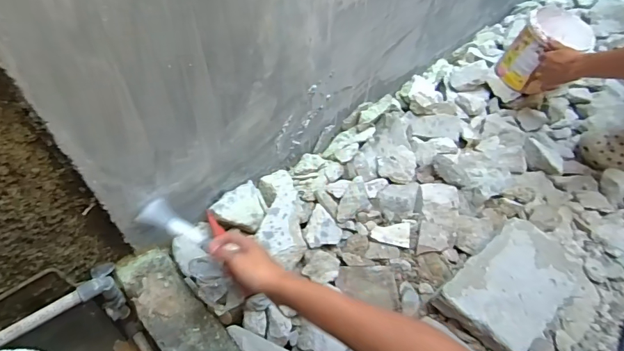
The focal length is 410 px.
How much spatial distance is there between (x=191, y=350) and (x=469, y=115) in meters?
0.919

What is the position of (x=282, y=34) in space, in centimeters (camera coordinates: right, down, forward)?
(-5.1, -23.4, 69.0)

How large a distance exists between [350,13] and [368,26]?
0.276 ft

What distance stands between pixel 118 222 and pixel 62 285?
15.7 cm

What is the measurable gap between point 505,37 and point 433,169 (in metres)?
0.599

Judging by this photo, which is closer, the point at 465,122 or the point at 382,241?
the point at 382,241

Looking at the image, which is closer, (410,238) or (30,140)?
(30,140)

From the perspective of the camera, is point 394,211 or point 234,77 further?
point 394,211

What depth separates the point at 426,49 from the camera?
3.785ft

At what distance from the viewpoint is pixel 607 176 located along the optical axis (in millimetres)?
1043

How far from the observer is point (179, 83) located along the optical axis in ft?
1.945

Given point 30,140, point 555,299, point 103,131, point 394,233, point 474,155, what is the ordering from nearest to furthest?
point 30,140, point 103,131, point 555,299, point 394,233, point 474,155

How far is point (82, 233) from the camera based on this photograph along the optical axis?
653 millimetres

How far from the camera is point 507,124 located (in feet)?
3.786

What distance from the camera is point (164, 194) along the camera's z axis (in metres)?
0.709

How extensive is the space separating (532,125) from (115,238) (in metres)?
1.085

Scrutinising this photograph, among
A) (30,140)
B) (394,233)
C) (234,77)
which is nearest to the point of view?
(30,140)

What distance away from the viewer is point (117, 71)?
50.7cm

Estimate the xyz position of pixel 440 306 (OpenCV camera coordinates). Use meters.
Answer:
(0.234, 0.244, 0.778)

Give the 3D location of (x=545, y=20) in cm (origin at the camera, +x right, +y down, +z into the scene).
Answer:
(61.3, -40.9, 116.6)

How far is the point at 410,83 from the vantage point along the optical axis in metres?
1.153

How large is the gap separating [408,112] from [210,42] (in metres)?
0.656

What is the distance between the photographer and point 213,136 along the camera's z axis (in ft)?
2.363
